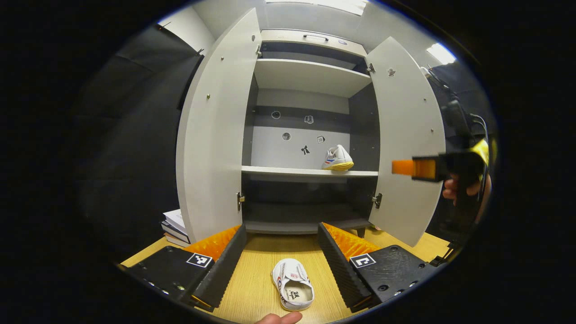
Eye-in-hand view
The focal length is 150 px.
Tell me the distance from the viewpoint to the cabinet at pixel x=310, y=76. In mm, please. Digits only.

452

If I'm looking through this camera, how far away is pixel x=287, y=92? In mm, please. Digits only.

602

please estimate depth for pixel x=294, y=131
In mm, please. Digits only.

632

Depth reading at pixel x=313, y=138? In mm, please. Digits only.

643

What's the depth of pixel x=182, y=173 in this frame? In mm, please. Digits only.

131

